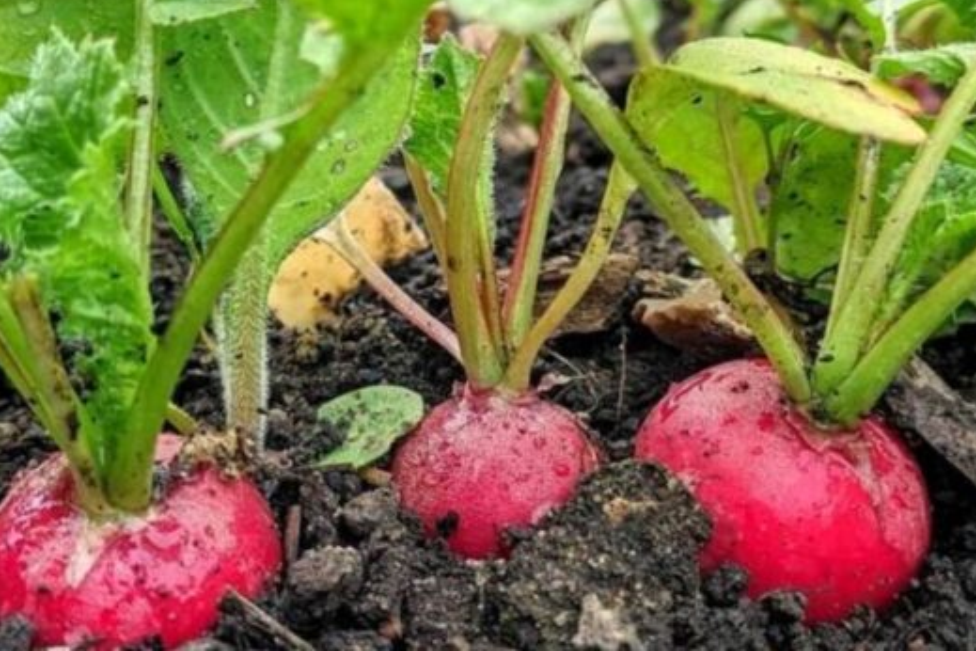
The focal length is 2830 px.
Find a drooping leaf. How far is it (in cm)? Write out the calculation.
Pixel: (70, 215)
Edge pixels: (40, 49), (100, 456)
Size in pixels = √((100 − 40)² + (456 − 49)²) = 411 px
True size ≈ 4.7 cm
Depth = focal length × true size ÷ size in pixels = 2830 × 4.7 ÷ 411 = 32.4 cm
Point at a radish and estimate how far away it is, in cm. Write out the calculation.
Pixel: (491, 320)
Edge pixels: (484, 57), (491, 557)
Size in pixels = √((491 − 484)² + (557 − 57)²) = 500 px
True size ≈ 6.4 cm
Depth = focal length × true size ÷ size in pixels = 2830 × 6.4 ÷ 500 = 36.2 cm
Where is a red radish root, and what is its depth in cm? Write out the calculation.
Pixel: (792, 492)
Edge pixels: (664, 397), (913, 578)
Size in pixels = √((913 − 664)² + (578 − 397)²) = 308 px
True size ≈ 3.8 cm
Depth = focal length × true size ÷ size in pixels = 2830 × 3.8 ÷ 308 = 34.9 cm
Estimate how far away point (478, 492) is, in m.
0.357
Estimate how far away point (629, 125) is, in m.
0.336
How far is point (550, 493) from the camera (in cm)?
35.7
